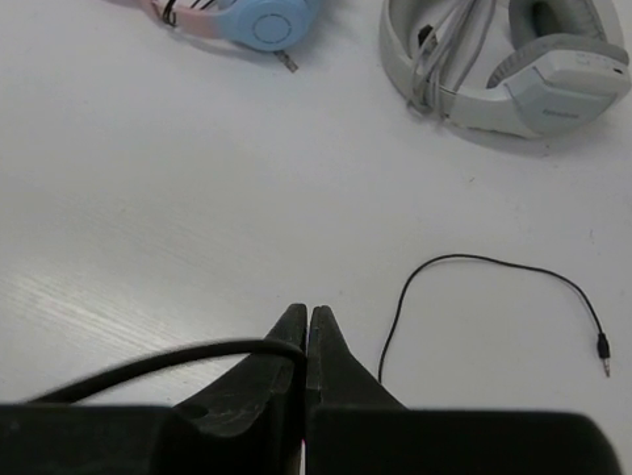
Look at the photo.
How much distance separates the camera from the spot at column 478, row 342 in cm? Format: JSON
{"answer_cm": 40.2}
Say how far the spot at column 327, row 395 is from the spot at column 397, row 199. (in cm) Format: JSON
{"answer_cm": 37.3}
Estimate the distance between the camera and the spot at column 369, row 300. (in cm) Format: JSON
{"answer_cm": 40.6}
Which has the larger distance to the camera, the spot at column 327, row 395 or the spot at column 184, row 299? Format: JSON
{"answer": "spot at column 184, row 299"}
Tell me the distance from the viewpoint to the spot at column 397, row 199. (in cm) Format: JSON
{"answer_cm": 44.4}
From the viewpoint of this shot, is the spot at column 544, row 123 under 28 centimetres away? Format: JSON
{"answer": false}
